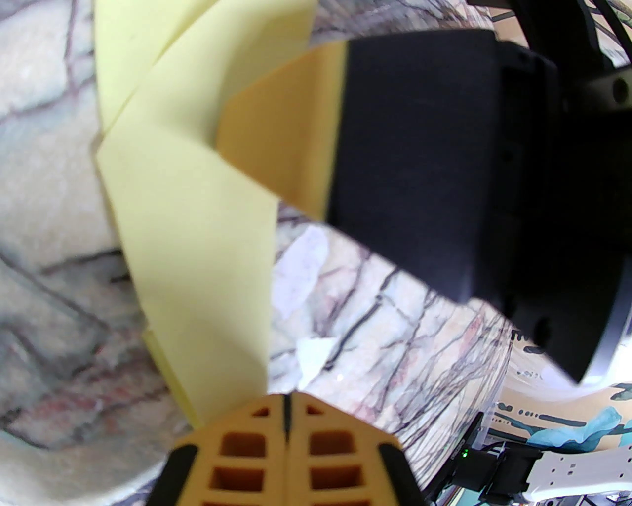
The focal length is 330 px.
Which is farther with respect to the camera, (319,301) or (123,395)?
(319,301)

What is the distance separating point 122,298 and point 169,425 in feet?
0.136

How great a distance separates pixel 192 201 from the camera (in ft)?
0.269

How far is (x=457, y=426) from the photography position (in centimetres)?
30.5

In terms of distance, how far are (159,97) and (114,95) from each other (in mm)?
12

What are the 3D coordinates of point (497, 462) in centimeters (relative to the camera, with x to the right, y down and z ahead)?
(28.2, 29.2, 28.4)

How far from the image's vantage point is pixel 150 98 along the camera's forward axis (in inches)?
2.79

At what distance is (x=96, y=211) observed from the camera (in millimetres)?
66

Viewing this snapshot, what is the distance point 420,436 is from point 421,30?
0.274 metres

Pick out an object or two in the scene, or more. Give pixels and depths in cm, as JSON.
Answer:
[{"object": "paper strip", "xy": [197, 247], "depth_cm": 8.4}, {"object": "small white scrap", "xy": [316, 358], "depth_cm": 11.9}]

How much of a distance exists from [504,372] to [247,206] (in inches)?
27.56

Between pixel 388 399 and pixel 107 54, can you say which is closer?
pixel 107 54

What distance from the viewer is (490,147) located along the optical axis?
0.050 metres

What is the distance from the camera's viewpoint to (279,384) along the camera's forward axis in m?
0.108

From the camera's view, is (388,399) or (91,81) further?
(388,399)

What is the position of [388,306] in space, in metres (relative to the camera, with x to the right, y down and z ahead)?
(0.048, 0.030, 0.149)

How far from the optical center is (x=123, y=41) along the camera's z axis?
63 millimetres

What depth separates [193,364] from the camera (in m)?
0.084
